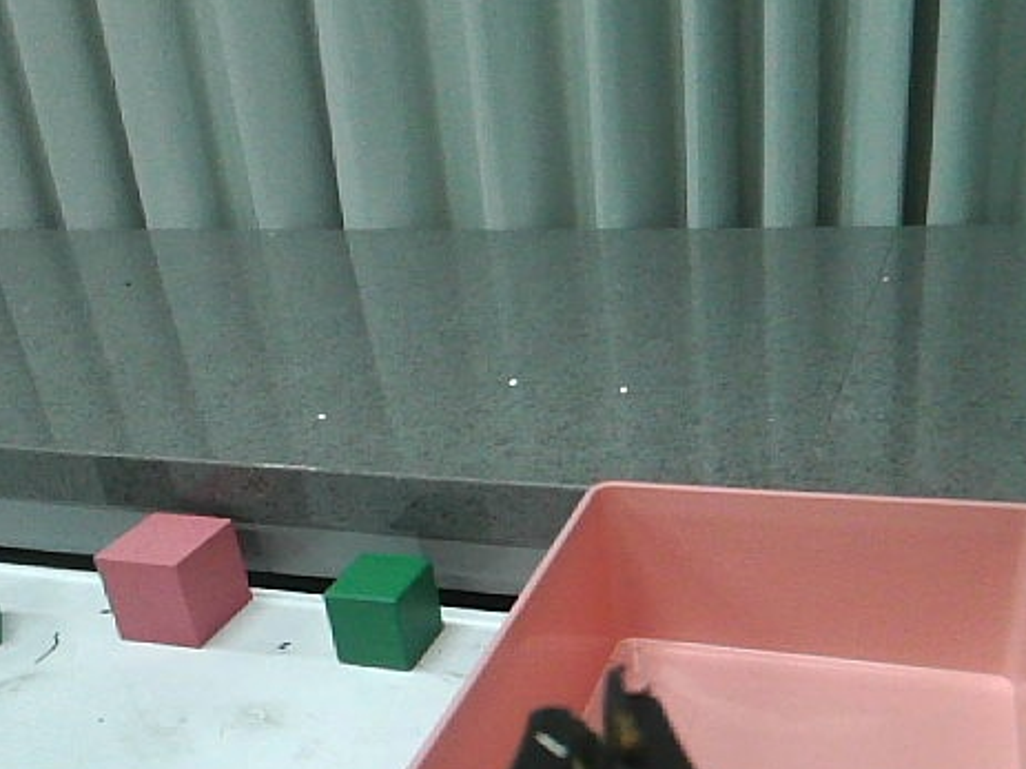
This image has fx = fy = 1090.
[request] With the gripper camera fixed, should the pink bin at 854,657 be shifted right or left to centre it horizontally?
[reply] left
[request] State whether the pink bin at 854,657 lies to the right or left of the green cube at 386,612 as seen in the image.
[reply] right
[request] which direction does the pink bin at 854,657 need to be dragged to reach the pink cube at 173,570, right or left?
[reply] left
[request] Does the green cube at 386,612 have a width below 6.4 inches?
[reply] yes
